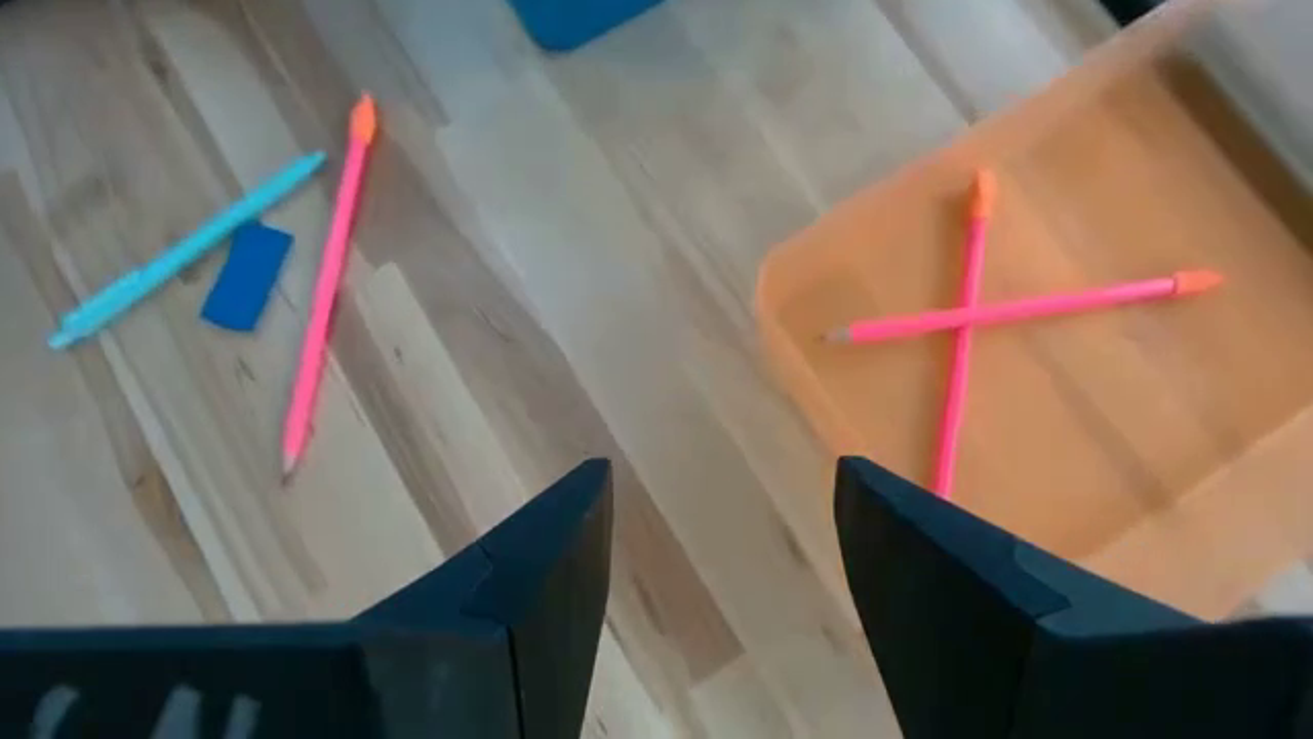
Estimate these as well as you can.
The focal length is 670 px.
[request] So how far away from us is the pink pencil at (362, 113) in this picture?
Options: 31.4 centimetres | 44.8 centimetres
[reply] 31.4 centimetres
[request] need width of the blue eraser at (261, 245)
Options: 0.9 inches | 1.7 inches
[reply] 0.9 inches
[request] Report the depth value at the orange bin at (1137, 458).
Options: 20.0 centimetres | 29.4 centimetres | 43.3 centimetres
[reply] 29.4 centimetres
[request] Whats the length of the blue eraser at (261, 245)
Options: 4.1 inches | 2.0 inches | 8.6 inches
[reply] 2.0 inches
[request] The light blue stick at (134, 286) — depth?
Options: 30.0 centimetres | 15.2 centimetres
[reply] 30.0 centimetres
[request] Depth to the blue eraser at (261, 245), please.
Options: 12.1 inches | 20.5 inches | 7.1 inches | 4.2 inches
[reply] 12.1 inches
